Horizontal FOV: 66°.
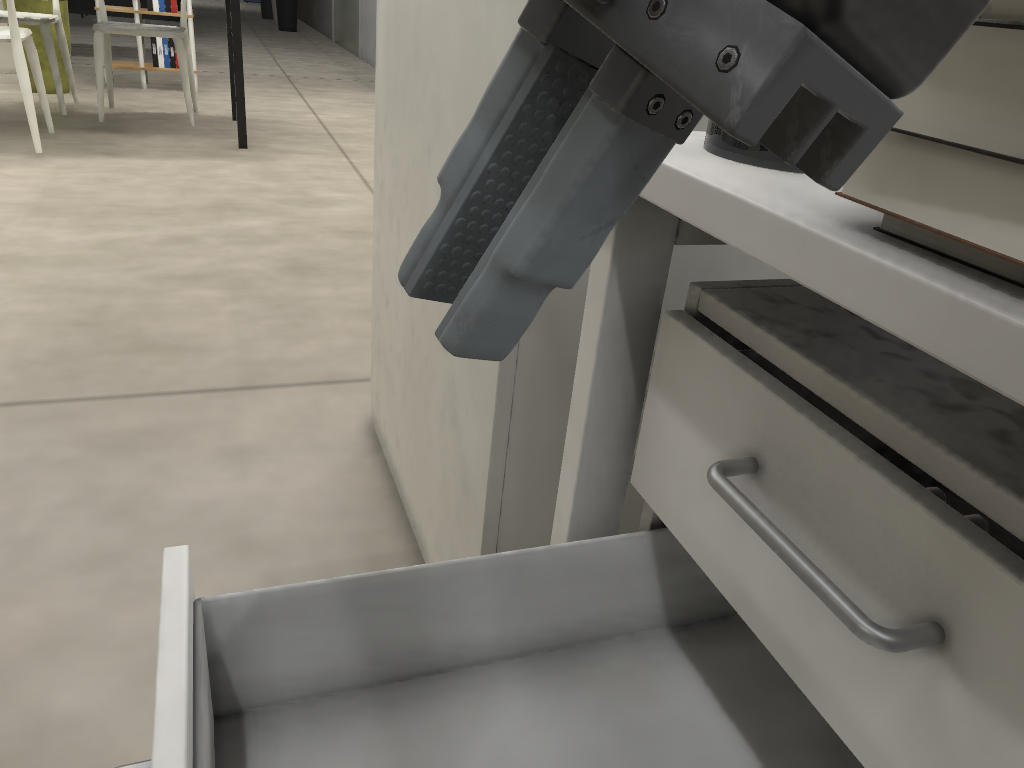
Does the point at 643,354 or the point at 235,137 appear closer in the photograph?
the point at 643,354

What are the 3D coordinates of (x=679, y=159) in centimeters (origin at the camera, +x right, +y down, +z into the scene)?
(9.7, -13.0, 45.6)

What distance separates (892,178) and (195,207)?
2.874m

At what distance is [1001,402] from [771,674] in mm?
321

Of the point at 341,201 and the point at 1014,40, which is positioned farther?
the point at 341,201

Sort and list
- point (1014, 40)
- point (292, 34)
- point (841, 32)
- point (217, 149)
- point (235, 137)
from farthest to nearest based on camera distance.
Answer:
point (292, 34) → point (235, 137) → point (217, 149) → point (1014, 40) → point (841, 32)

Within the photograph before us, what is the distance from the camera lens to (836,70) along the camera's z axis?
0.138 metres

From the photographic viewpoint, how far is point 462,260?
218mm

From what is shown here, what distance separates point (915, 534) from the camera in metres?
0.361

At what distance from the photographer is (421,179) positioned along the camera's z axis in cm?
108.1

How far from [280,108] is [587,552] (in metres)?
4.929

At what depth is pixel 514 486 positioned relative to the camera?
2.988ft

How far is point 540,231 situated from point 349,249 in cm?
247.9

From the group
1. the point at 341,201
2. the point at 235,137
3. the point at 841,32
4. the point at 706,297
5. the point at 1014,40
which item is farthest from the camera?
the point at 235,137

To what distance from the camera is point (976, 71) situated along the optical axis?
272mm

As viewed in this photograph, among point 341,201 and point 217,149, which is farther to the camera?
point 217,149

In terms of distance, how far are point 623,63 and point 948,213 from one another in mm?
191

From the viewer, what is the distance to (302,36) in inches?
394.53

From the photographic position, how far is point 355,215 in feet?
9.625

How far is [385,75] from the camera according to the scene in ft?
4.102

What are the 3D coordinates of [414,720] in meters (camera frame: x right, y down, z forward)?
(-0.070, 0.242, 0.569)

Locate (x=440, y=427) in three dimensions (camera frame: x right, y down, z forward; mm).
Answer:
(-98, 59, 1078)

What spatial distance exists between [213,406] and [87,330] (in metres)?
0.498
